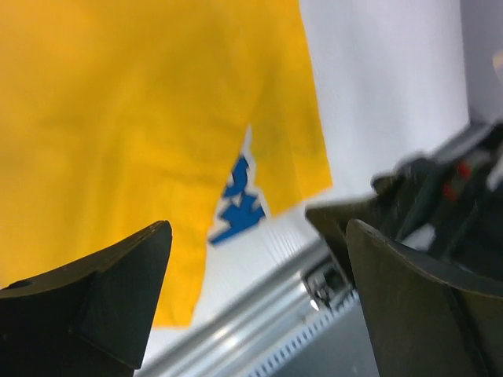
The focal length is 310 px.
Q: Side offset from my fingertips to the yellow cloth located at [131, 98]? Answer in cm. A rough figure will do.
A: Left by 11 centimetres
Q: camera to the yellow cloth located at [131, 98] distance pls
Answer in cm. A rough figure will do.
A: Around 26 centimetres
